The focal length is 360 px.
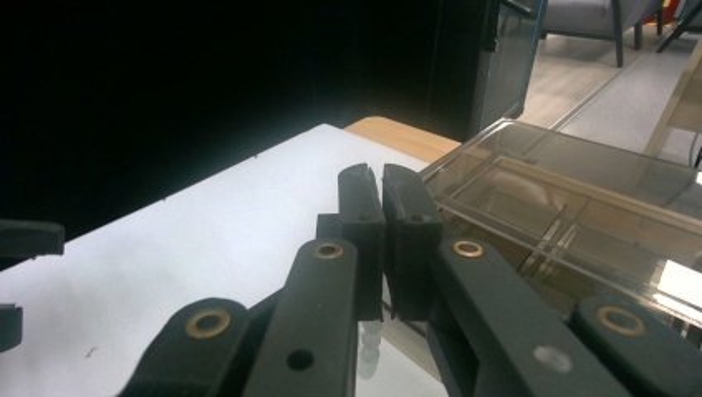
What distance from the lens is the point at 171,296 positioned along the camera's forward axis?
0.299 m

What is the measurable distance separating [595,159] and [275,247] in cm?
26.9

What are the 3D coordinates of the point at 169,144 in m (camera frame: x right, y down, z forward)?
(-0.397, -0.117, 0.788)

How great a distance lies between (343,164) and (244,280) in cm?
19.9

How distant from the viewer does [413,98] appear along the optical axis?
1.443 metres

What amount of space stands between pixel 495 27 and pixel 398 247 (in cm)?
153.3

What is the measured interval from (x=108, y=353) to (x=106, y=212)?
0.587 m

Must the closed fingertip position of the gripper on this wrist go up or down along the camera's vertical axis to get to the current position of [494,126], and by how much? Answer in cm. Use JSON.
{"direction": "up", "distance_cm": 6.4}

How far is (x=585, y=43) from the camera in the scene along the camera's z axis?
11.436ft

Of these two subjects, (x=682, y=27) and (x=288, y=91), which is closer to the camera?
(x=288, y=91)

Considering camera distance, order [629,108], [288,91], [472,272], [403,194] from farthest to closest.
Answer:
[629,108] → [288,91] → [403,194] → [472,272]

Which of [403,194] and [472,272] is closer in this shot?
[472,272]

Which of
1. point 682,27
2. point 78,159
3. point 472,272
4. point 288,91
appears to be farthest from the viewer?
point 682,27

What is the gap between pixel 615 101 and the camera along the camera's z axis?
2.333m

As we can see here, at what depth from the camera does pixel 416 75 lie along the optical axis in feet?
4.569

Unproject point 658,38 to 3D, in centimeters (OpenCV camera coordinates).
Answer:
(299.5, -155.2, 348.3)

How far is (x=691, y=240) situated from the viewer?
23.1cm

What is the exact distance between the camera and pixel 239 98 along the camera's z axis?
0.882 m

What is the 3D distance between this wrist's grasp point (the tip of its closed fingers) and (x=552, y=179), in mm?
212

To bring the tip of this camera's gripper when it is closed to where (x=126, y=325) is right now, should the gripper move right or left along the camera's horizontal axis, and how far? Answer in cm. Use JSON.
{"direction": "left", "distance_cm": 18.3}

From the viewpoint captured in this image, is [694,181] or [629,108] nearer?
[694,181]

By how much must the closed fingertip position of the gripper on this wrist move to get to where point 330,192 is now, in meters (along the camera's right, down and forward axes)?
(-0.031, -0.013, 0.292)

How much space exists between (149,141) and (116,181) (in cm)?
10.4

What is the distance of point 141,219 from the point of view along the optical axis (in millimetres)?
388

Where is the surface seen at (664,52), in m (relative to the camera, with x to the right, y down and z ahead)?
(2.745, -1.277, 3.125)

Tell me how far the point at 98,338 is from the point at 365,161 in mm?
317

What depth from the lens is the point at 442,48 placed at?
135.2cm
